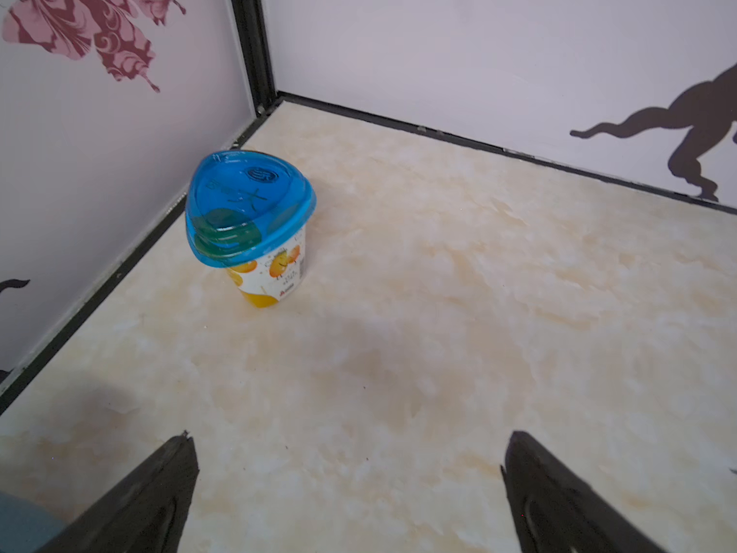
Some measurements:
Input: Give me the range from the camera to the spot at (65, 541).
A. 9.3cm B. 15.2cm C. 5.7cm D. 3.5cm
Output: C
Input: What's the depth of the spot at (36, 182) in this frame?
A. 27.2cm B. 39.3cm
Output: A
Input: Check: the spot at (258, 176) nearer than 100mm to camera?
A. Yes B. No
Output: B
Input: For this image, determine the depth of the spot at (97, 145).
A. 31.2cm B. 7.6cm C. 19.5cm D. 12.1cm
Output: A
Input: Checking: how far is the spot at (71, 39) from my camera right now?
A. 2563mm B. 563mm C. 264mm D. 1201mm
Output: C
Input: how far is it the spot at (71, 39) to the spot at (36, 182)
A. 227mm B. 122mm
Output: B
